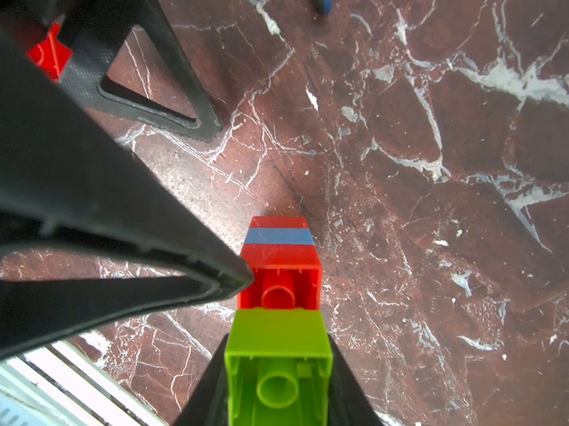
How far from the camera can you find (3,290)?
54 mm

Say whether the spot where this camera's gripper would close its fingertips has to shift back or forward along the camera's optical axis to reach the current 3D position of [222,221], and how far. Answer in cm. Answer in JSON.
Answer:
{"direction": "forward", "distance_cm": 9.3}

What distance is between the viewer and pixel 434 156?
176 mm

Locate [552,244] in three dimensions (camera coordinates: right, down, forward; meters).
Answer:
(0.207, 0.023, 0.194)

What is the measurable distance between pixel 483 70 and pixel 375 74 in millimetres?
70

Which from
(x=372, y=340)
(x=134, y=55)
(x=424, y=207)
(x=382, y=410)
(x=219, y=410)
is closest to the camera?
(x=219, y=410)

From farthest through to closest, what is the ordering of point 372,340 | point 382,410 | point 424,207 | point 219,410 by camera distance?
1. point 382,410
2. point 372,340
3. point 424,207
4. point 219,410

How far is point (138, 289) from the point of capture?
0.068 m

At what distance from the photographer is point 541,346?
0.218 metres

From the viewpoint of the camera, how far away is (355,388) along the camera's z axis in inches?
2.72

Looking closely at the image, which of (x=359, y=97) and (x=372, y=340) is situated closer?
(x=359, y=97)

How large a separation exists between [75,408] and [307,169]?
320 mm

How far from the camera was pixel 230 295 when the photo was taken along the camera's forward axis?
85 millimetres

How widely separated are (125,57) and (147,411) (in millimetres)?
301

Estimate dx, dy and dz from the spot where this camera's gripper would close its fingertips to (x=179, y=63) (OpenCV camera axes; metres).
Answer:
(-0.050, -0.119, 0.022)

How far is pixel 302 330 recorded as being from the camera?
0.256 ft

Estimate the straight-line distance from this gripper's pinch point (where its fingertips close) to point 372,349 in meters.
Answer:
0.162

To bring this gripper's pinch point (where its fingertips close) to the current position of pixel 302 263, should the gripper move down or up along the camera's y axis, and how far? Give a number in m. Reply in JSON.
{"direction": "up", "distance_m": 0.031}

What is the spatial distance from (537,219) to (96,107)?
0.303m

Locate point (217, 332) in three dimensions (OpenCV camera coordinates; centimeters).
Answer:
(-6.1, 10.0, 21.6)

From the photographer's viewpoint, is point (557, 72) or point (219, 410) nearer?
point (219, 410)

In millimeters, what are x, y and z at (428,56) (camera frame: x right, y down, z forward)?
(94, -96, 160)

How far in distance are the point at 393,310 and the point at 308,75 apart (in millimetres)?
187

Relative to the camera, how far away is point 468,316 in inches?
8.30

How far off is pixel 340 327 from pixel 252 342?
162mm

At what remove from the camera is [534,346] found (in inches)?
8.60

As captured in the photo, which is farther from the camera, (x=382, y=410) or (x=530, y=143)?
(x=382, y=410)
